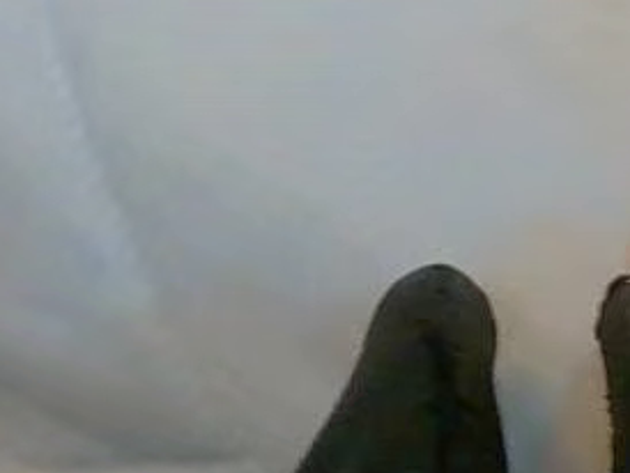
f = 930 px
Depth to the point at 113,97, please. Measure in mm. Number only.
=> 140
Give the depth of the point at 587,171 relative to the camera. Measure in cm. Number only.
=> 12.0
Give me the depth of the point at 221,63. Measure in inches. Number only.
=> 5.2
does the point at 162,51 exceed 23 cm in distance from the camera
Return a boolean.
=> False
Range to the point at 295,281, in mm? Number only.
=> 136
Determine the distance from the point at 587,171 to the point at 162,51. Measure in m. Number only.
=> 0.061
